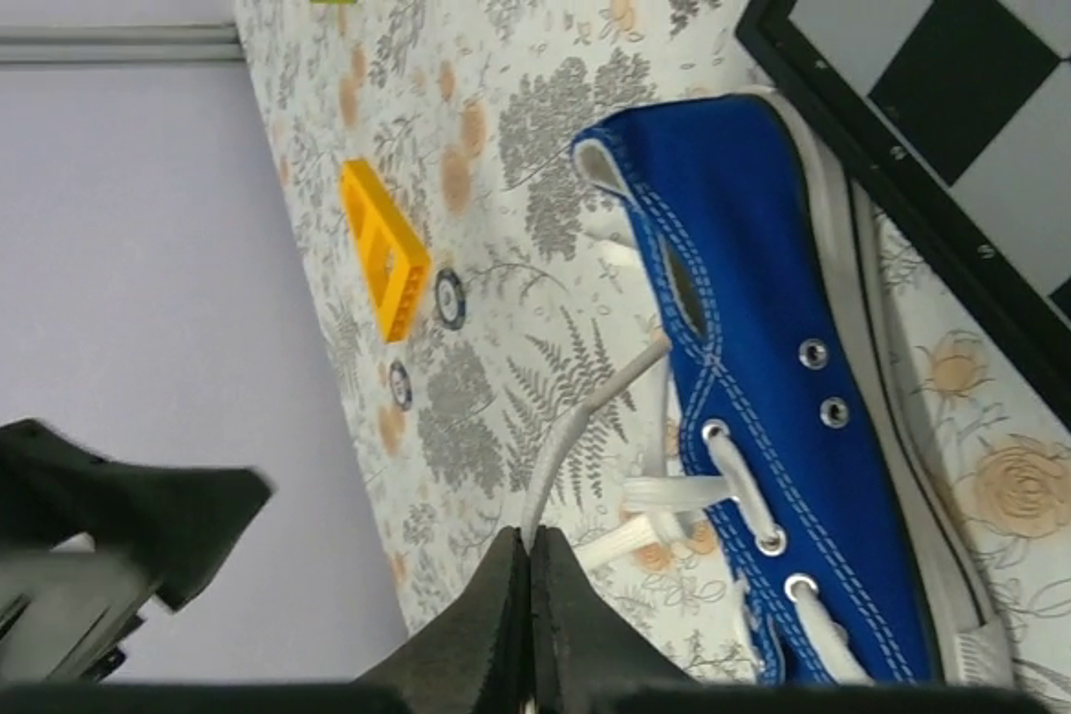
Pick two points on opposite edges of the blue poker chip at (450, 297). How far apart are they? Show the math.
Actual span: about 3.8 cm
Opposite edges: (450, 270), (450, 328)
Span in pixels = 328 - 270 = 58 px
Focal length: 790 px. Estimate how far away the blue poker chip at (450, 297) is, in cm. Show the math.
Depth = focal length * actual span / span in pixels = 790 * 3.8 / 58 = 51.8 cm
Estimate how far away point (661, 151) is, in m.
0.22
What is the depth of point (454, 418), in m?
0.55
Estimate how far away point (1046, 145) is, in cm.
17.3
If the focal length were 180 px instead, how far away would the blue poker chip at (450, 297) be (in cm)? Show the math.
Depth = focal length * actual span / span in pixels = 180 * 3.8 / 58 = 11.8 cm
